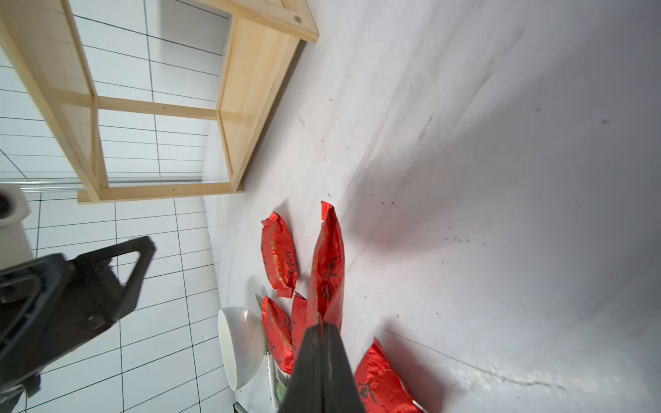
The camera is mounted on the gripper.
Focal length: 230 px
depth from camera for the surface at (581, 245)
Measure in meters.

The surface at (581, 245) lies at roughly 0.090 meters from the camera.

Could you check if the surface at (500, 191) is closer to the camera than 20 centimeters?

Yes

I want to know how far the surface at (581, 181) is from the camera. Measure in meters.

In camera coordinates, the surface at (581, 181) has a depth of 0.089 meters.

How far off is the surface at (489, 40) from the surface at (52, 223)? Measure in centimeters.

The direct distance between the surface at (52, 223) and the surface at (489, 40) works out to 104.2 centimeters.

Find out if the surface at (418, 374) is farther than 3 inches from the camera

Yes

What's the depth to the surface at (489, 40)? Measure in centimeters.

From the viewpoint of this photo, the surface at (489, 40) is 10.9 centimeters away.

